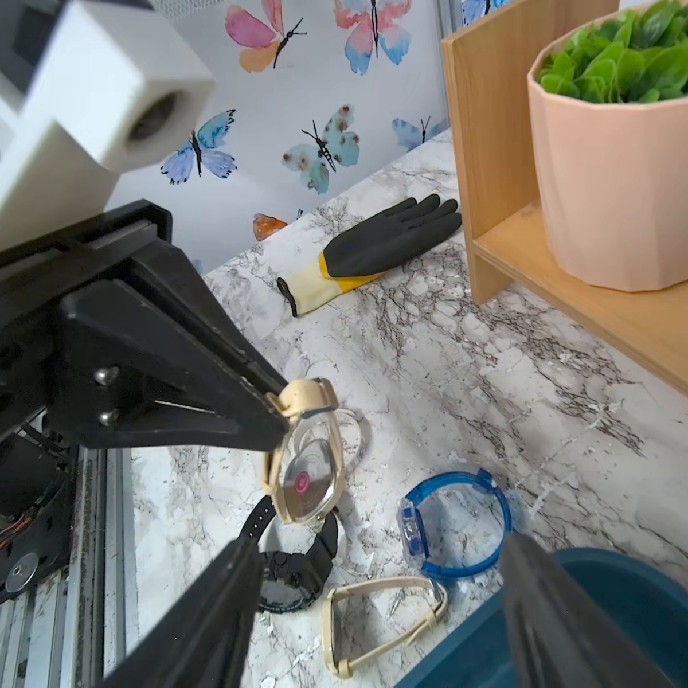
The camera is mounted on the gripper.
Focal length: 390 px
Input: Does a push to the left in the image carry the blue watch at (410, 525) toward or away from the black watch at (292, 571)?
Output: toward
Input: Towing the cream watch at (308, 476) and the black watch at (292, 571) away from the lens together, is the cream watch at (308, 476) the trailing one?
Output: yes
Input: If the blue watch at (410, 525) slid steadily leftward across the picture while the black watch at (292, 571) stayed put, would their side-to-side gap shrink at first?
Output: yes
